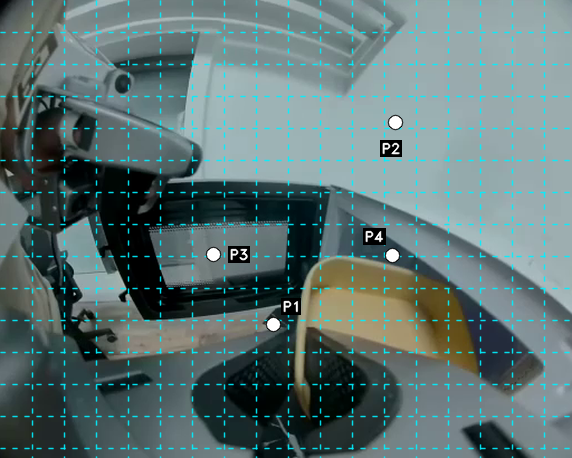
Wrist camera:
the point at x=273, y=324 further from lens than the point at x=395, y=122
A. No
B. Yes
A.
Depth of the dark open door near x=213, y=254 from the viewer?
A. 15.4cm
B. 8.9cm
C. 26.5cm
C.
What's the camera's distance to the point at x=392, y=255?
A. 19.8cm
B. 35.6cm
B.
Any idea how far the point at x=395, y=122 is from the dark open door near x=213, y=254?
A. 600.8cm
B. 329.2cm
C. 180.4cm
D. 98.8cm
D.
